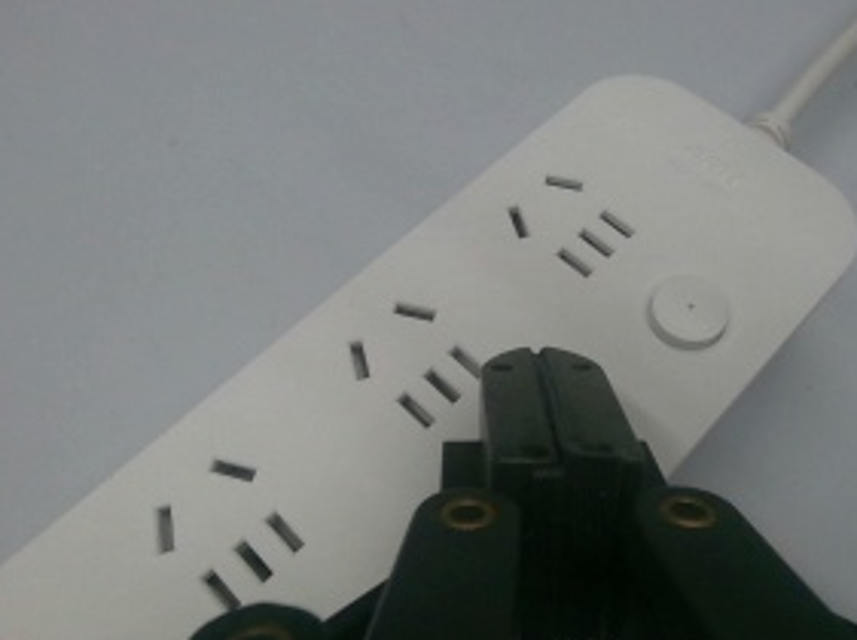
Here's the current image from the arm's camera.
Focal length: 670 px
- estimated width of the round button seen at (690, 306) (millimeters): 14
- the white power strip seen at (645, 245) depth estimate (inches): 5
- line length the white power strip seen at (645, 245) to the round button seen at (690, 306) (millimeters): 16
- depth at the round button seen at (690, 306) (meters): 0.12
